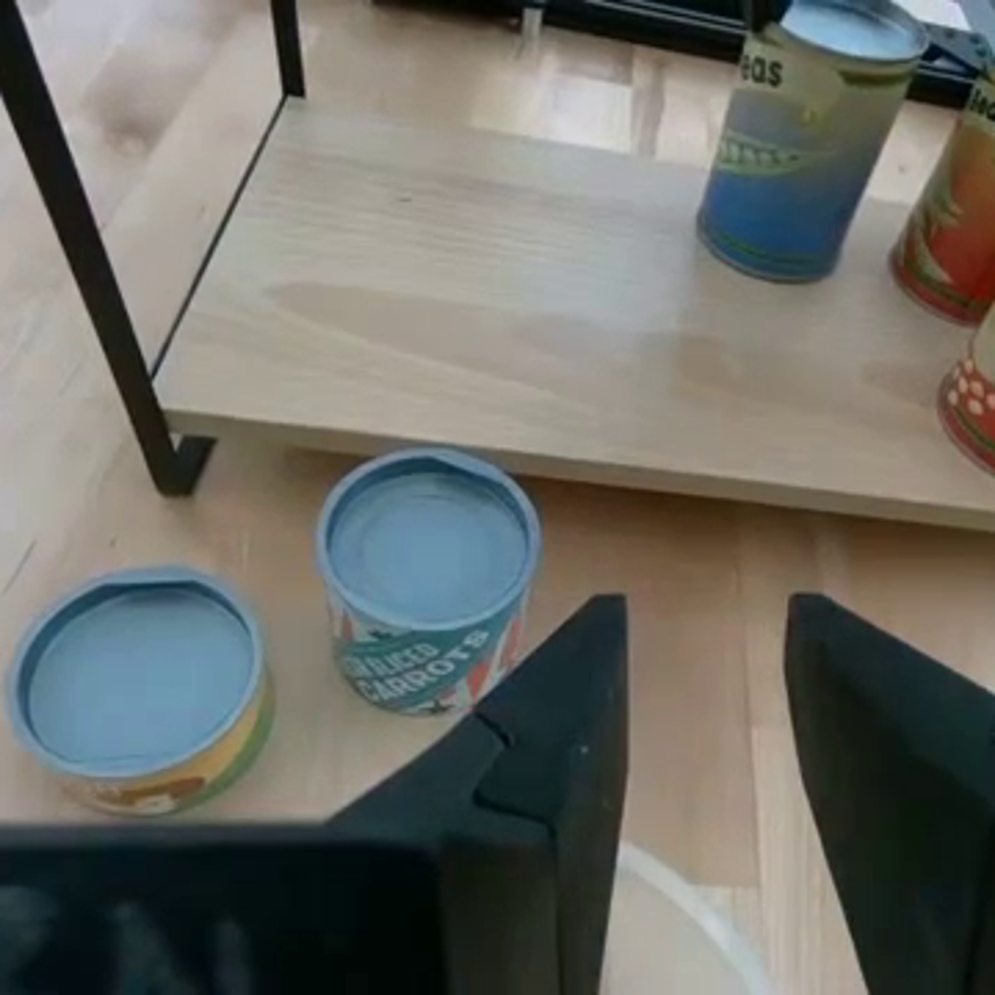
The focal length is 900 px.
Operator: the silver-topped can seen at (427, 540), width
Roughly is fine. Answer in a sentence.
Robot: To grasp the silver-topped can seen at (427, 540), the gripper must open about 6 cm.
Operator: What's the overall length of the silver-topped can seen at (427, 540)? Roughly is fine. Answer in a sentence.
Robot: Lengthwise, the silver-topped can seen at (427, 540) comes in at around 8 cm.
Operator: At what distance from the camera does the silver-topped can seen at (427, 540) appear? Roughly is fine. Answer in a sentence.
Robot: In this image, the depth of the silver-topped can seen at (427, 540) is roughly 27 cm.
